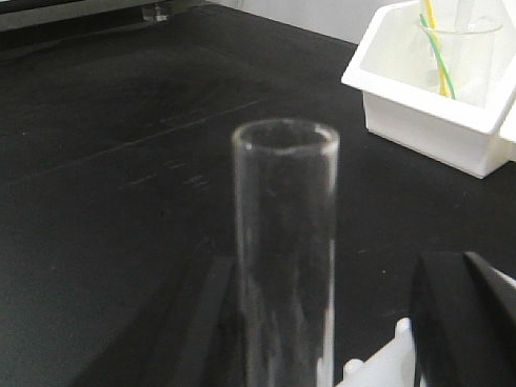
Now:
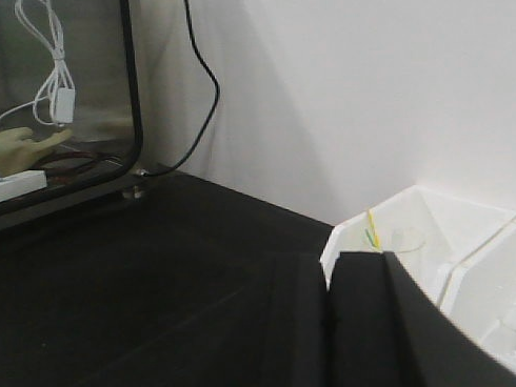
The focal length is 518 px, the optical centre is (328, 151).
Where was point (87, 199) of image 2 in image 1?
[101, 13]
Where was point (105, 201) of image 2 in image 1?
[124, 21]
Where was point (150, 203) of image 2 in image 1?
[172, 25]
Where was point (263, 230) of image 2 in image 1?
[297, 51]
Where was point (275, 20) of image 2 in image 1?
out of view
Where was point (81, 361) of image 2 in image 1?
[62, 151]
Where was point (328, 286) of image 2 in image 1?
on the gripper
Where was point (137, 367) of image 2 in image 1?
[125, 160]
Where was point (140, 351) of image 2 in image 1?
[132, 146]
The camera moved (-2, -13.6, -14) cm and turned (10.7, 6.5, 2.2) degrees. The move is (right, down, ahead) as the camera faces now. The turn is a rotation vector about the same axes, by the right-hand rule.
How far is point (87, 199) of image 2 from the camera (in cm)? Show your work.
Match in image 1: (101, 13)
Lens distortion: small
With the camera's turn undone = (101, 13) rotated by (-10.7, -6.5, -2.2) degrees = (32, 118)
Shift in y = 118 - 199 = -81 px
Pixels from centre = 118 - 151 = -33 px
Depth = (focal length * move down - pixels from centre * move ahead) / shift = (518 * (-13.6) - (-33) * (-14)) / (-81) = (-7044.8 - 462) / (-81) = -7506.8 / (-81) = 92.7 cm
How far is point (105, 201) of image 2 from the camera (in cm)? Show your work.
Match in image 1: (124, 21)
Lens distortion: small
With the camera's turn undone = (124, 21) rotated by (-10.7, -6.5, -2.2) degrees = (56, 125)
Shift in y = 125 - 201 = -76 px
Pixels from centre = 125 - 151 = -26 px
Depth = (focal length * move down - pixels from centre * move ahead) / shift = (518 * (-13.6) - (-26) * (-14)) / (-76) = (-7044.8 - 364) / (-76) = -7408.8 / (-76) = 97.5 cm
